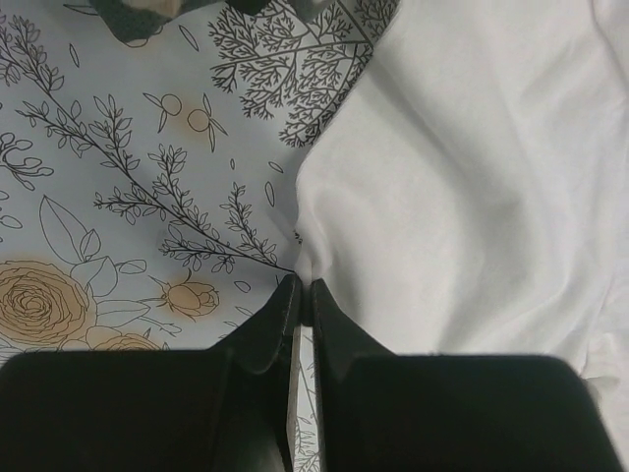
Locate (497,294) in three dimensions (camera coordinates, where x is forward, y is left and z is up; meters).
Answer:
(0.164, -0.082, -0.023)

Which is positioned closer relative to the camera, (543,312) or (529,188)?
(529,188)

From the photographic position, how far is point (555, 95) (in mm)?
130

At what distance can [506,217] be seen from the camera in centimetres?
14.7

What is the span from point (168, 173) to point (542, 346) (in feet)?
0.601

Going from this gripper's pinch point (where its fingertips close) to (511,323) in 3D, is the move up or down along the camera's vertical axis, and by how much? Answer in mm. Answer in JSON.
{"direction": "down", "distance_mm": 20}

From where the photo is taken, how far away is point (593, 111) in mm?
135

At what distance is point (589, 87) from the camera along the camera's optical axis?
0.428 ft

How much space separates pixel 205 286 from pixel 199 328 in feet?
0.067

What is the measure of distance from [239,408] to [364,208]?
0.102 meters

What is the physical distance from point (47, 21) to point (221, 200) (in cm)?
6.8

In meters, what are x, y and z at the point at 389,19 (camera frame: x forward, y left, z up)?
(0.114, -0.025, 0.066)

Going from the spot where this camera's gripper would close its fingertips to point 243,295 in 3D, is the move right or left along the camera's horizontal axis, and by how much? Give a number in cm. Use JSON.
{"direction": "left", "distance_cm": 2.3}

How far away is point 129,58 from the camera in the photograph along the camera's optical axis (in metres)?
0.109

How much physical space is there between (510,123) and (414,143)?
3.4cm

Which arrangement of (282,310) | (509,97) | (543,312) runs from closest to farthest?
(282,310), (509,97), (543,312)

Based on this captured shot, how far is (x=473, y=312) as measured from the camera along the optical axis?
0.167m

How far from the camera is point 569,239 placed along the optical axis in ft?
0.520

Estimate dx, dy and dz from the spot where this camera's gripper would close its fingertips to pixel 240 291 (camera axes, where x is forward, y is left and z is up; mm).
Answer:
(0, 24, -2)

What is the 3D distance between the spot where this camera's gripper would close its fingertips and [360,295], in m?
0.024

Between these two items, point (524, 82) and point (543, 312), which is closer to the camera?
point (524, 82)

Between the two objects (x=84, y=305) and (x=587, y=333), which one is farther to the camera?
(x=587, y=333)

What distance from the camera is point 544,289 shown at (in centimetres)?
16.5

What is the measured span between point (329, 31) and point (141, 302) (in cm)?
11.5

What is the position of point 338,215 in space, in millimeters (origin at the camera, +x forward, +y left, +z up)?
(139, -11, 9)

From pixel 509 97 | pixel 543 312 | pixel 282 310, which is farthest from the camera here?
pixel 543 312

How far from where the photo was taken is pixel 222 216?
0.135 metres
